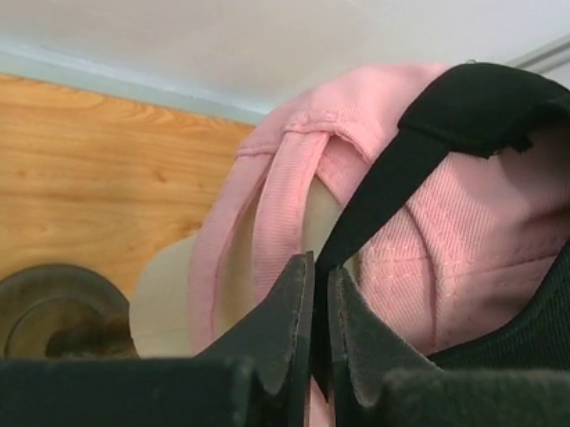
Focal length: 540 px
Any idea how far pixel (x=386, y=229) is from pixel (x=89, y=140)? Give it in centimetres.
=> 47.6 cm
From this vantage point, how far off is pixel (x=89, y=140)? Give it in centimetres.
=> 56.5 cm
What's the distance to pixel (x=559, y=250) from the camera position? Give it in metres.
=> 0.149 m
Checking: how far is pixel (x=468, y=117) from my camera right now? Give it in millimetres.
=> 159 mm
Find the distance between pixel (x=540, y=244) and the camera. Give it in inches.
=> 5.9 in
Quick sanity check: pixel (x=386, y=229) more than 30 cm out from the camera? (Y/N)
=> N
